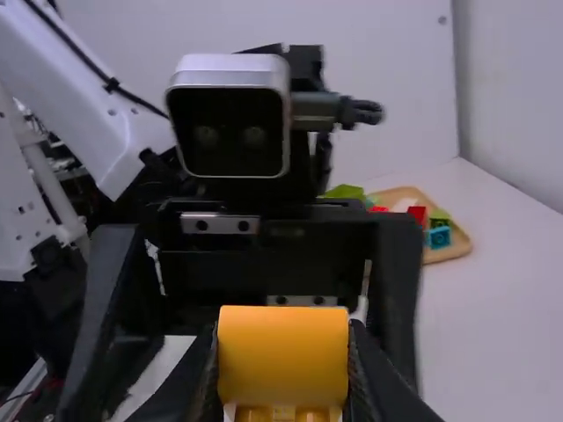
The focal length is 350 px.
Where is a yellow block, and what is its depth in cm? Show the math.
Position in the image: (282, 355)
Endpoints: (282, 403), (283, 306)
Apparent size = √((283 - 282)² + (403 - 306)²) = 97 px
Real size ≈ 2.3 cm
Depth = focal length × real size / apparent size = 350 × 2.3 / 97 = 8.3 cm
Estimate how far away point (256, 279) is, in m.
0.16
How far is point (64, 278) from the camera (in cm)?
37.5
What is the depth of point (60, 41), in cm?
23.9
